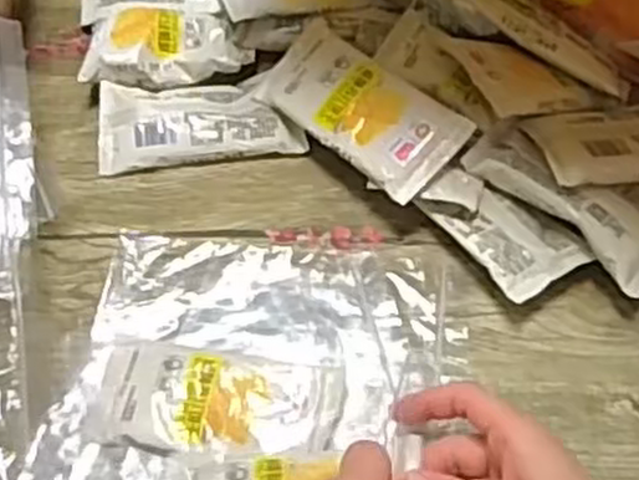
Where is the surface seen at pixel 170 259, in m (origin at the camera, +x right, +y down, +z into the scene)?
(-0.092, 0.012, 0.559)

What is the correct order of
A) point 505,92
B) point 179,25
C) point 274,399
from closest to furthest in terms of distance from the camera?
point 274,399 → point 505,92 → point 179,25

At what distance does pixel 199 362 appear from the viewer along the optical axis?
508mm

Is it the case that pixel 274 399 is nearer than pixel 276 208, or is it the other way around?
pixel 274 399

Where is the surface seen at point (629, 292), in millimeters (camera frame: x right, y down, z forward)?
(178, 30, 520)

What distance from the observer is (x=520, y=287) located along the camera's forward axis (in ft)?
1.693

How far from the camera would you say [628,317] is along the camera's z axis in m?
0.535

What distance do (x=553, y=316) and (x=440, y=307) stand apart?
0.221 ft

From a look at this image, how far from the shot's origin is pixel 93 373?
514 mm

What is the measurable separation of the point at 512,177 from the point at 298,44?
0.172 meters

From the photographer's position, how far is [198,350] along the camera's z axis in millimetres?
517

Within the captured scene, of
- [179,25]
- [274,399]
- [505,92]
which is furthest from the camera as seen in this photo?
[179,25]

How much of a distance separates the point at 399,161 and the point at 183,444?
210mm

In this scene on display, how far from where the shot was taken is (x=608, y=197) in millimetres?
537

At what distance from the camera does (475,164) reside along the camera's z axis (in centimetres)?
55.8

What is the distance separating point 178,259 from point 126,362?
0.076m

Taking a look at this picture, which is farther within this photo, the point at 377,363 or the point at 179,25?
the point at 179,25

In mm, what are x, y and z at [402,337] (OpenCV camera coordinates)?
(48, 56, 523)

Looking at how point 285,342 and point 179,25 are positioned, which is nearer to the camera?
point 285,342

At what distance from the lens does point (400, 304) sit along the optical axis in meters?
0.531

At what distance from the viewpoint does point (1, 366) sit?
504 mm

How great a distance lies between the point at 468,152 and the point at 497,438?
0.655 feet

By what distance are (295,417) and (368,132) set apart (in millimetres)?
179
